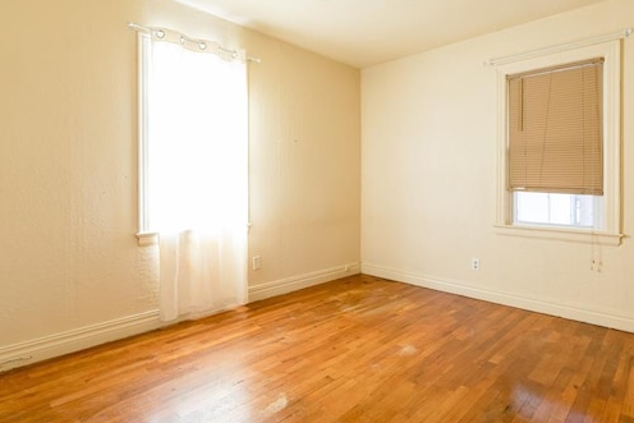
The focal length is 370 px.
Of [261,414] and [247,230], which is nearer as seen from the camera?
[261,414]

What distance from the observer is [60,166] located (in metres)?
2.57

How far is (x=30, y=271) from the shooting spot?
8.16 feet

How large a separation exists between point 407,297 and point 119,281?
261 cm

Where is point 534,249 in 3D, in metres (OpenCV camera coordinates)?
(2.02, 0.35, 3.33)

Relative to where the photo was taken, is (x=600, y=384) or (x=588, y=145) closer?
(x=600, y=384)

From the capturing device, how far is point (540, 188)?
330 cm

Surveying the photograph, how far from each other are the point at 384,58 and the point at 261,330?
3276 mm

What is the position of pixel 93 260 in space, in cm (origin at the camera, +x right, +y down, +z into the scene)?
(-159, 35, 274)

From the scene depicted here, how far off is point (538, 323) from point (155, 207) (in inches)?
129

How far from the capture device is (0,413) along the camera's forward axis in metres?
1.98

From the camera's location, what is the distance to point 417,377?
2222 mm

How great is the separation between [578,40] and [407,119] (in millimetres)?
1748

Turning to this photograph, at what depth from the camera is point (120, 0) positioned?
9.10 feet

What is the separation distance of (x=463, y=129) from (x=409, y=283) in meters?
1.82

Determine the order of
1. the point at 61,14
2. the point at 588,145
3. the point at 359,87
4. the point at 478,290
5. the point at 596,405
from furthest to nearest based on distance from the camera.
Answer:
1. the point at 359,87
2. the point at 478,290
3. the point at 588,145
4. the point at 61,14
5. the point at 596,405

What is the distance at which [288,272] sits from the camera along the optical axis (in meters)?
4.06

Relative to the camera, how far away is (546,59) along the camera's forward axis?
3.15 m

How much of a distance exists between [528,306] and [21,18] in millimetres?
4462

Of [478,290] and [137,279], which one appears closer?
[137,279]

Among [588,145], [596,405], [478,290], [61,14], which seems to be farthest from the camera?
[478,290]

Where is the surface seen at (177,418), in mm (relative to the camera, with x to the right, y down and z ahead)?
(-689, 1026, 1892)

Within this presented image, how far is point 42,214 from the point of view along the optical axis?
2517 mm
